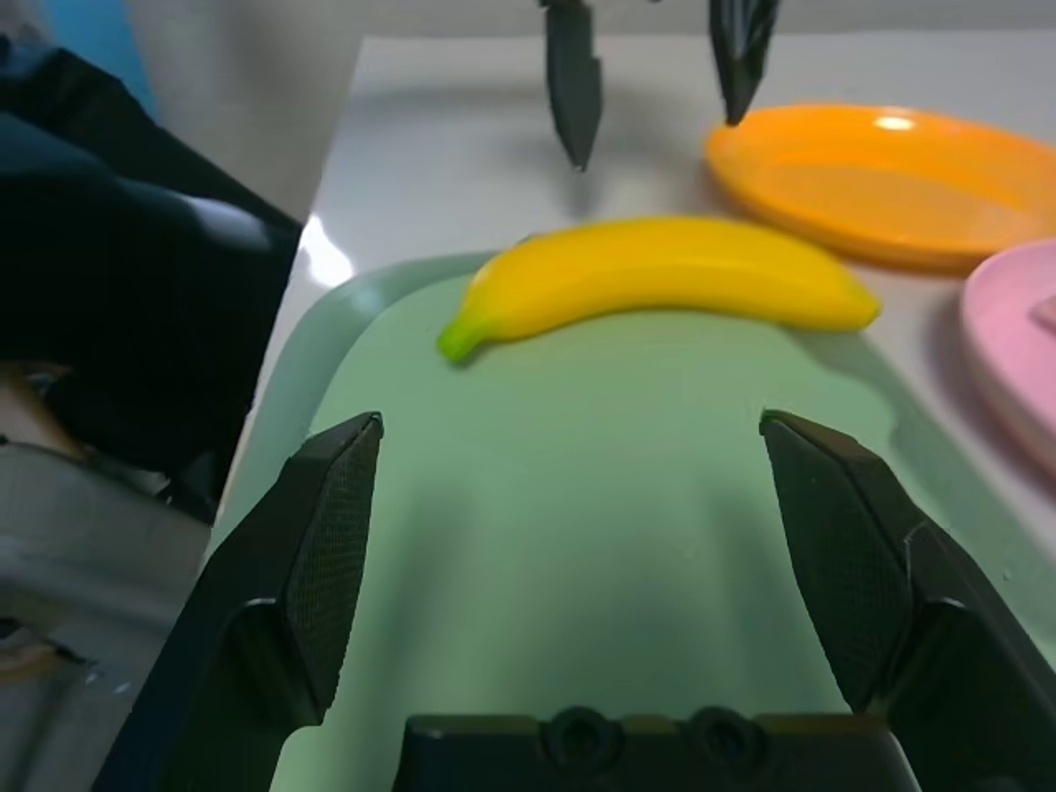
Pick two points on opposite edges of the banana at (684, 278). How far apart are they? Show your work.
Physical size ≈ 14.3 cm
Edges: (463, 295), (844, 267)
Size in pixels = √((844 − 463)² + (295 − 267)²) = 382 px
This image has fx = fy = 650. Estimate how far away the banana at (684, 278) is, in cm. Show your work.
Depth = focal length × physical size / size in pixels = 650 × 14.3 / 382 = 24.3 cm
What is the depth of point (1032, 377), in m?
0.221
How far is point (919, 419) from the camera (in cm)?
20.9
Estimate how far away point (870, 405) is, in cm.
21.4
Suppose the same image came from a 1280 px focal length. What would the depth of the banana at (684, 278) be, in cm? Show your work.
Depth = focal length × physical size / size in pixels = 1280 × 14.3 / 382 = 47.9 cm
